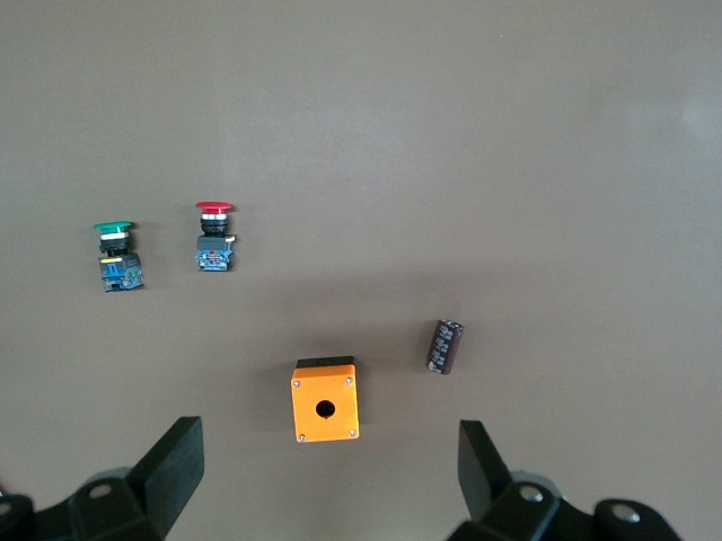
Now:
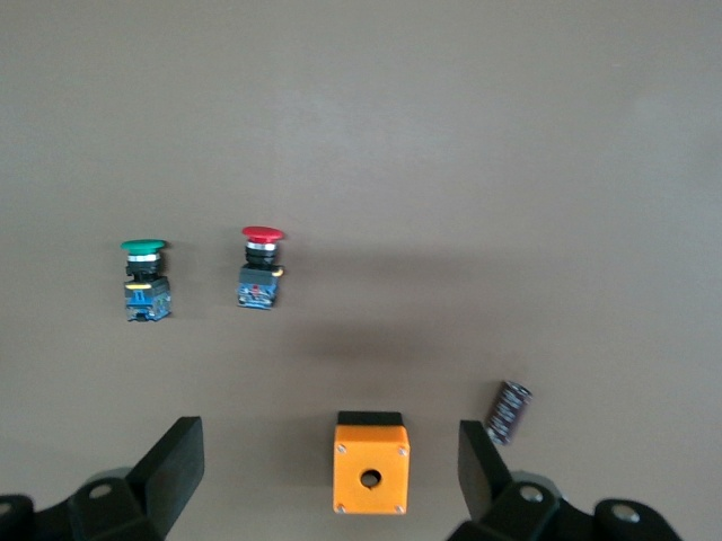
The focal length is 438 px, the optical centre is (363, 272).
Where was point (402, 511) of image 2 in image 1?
[355, 435]
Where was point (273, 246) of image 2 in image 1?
[224, 216]
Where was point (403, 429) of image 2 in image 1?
[352, 366]
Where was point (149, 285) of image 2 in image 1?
[120, 259]
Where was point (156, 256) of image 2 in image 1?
[125, 234]
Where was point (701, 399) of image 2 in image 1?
[614, 321]
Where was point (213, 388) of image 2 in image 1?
[186, 348]
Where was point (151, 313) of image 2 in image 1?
[125, 284]
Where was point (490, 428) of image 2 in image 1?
[431, 361]
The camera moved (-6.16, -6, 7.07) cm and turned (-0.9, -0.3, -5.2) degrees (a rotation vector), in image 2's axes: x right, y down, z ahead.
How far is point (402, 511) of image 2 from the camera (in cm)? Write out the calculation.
Match in image 1: (355, 435)
Lens distortion: small
Corrected for the turn = (355, 435) rotated by (0.9, 0.3, 5.2) degrees = (343, 426)
Parallax in y = 426 - 511 = -85 px
Pixels from centre = 426 - 272 = 154 px
Depth = (focal length * move down - pixels from centre * move ahead) / parallax = (438 * (-6) - 154 * 7.07) / (-85) = (-2628 - 1088.78) / (-85) = -3716.78 / (-85) = 43.7 cm
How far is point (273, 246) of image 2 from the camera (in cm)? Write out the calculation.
Match in image 1: (224, 216)
Lens distortion: small
Corrected for the turn = (224, 216) rotated by (0.9, 0.3, 5.2) degrees = (232, 197)
Parallax in y = 197 - 246 = -49 px
Pixels from centre = 197 - 272 = -75 px
Depth = (focal length * move down - pixels from centre * move ahead) / parallax = (438 * (-6) - (-75) * 7.07) / (-49) = (-2628 - (-530.25)) / (-49) = -2097.75 / (-49) = 42.8 cm
